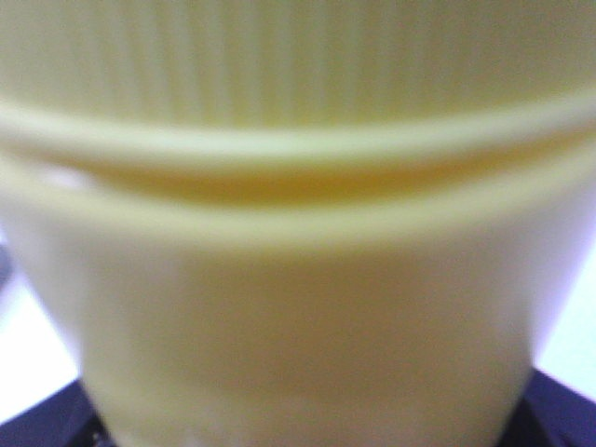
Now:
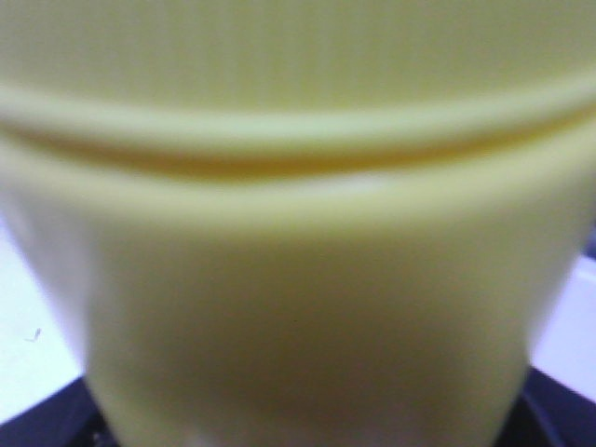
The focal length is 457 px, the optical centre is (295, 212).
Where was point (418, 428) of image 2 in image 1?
on the gripper
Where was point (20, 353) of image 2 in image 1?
hidden
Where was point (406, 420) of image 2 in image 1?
on the gripper
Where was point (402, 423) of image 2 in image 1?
on the gripper
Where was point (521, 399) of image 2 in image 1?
on the gripper
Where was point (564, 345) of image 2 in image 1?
out of view
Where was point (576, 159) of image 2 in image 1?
out of view
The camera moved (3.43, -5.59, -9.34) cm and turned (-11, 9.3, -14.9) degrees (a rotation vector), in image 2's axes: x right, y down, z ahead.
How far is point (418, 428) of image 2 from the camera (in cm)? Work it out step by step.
Same point in image 1: it moves with the camera, so can't triangulate
Estimated depth ≈ 6.4 cm
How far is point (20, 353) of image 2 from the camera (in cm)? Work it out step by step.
Same point in image 1: hidden, so can't triangulate
Estimated depth ≈ 25.1 cm
